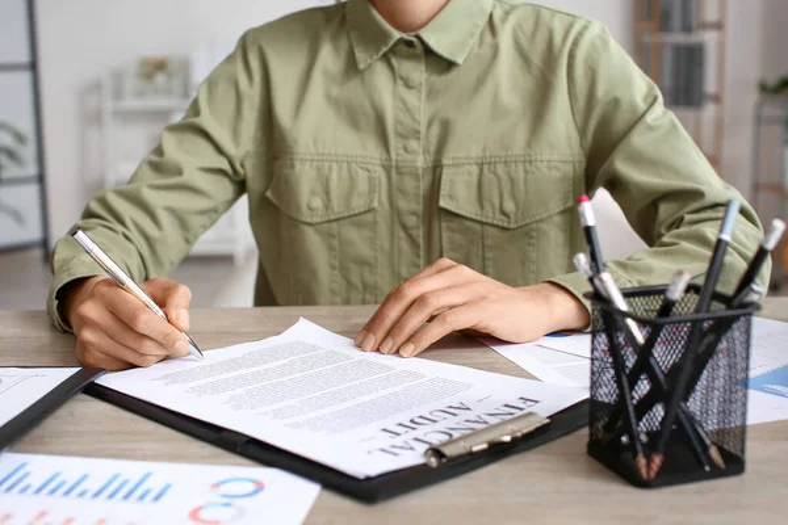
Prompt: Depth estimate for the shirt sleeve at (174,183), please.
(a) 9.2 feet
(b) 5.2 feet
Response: (b) 5.2 feet

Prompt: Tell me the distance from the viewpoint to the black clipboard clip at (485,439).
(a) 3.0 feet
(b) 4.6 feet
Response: (a) 3.0 feet

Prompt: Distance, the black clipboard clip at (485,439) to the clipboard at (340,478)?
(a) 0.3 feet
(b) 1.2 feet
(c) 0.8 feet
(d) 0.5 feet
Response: (a) 0.3 feet

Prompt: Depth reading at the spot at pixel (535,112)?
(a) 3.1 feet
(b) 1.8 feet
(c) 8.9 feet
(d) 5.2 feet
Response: (d) 5.2 feet

